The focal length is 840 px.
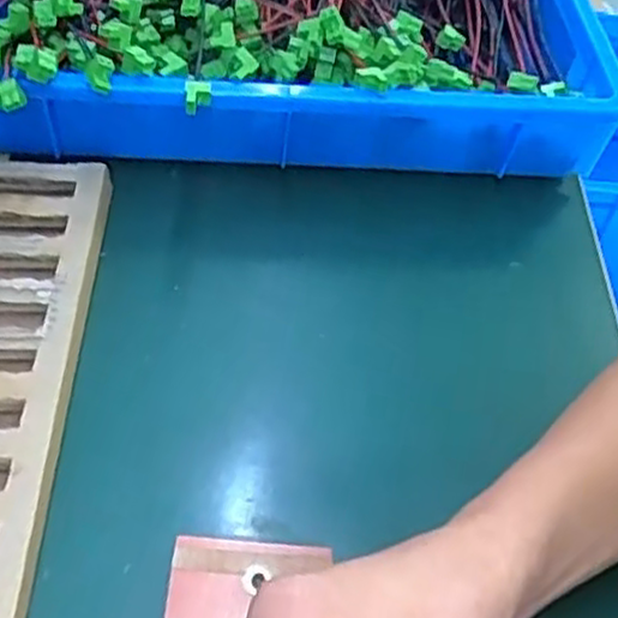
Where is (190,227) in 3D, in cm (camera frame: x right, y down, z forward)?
(-7.3, -5.0, 51.2)

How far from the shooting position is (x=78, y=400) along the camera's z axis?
1.371 ft

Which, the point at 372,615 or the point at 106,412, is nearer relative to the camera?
the point at 372,615

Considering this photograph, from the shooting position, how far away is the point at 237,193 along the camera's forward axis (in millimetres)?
530

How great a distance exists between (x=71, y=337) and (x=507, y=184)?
30.0 cm

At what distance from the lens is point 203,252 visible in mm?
503

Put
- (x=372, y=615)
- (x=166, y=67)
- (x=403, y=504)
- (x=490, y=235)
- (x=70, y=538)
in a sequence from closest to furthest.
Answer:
(x=372, y=615)
(x=70, y=538)
(x=403, y=504)
(x=166, y=67)
(x=490, y=235)

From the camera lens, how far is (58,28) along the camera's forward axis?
48.9cm

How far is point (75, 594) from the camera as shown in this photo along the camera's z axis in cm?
38.0

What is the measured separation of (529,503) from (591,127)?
27.1 centimetres

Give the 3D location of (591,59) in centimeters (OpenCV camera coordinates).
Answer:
(18.4, -16.3, 54.0)

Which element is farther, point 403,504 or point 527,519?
point 403,504

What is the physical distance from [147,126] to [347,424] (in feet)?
0.697

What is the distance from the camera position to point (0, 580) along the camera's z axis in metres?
0.359

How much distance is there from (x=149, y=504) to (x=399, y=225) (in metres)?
0.239

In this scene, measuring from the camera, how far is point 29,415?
0.407 m

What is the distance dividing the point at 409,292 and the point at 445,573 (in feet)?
0.793

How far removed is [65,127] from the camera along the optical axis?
0.504 metres

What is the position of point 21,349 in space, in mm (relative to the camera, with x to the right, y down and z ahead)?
(-147, 21, 429)

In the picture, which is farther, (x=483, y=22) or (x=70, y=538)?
(x=483, y=22)

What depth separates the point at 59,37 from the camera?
1.615 feet

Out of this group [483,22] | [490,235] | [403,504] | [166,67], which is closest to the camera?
[403,504]

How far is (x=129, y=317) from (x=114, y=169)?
0.372ft
